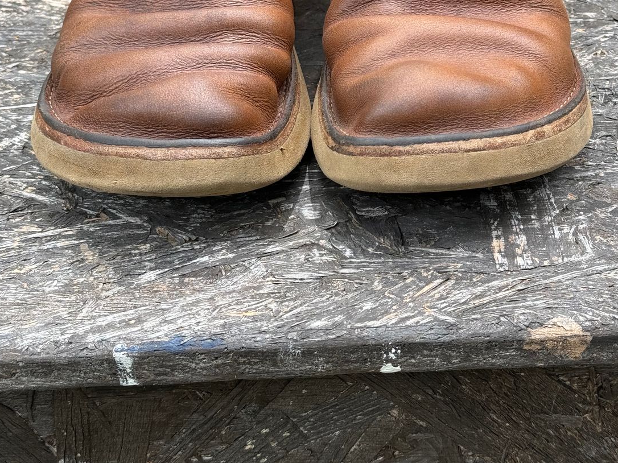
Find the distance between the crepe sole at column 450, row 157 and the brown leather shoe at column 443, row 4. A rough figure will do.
The distance is about 76 mm.
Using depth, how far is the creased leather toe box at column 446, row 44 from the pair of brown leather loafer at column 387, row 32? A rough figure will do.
roughly 25 mm
